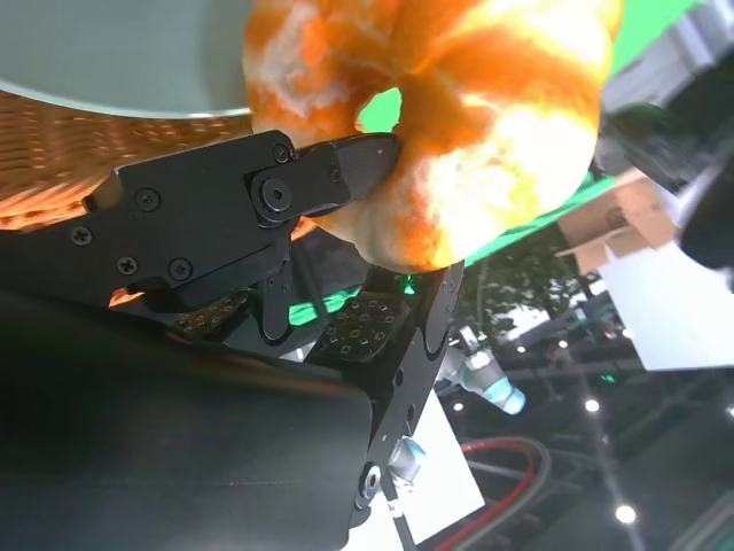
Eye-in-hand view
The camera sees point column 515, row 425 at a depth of 5349 millimetres.
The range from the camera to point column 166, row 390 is 56 millimetres.
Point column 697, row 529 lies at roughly 3069 millimetres from the camera.
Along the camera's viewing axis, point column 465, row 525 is 4510 millimetres out.
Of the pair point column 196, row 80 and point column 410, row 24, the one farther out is point column 196, row 80.
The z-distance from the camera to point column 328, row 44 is 124 millimetres.
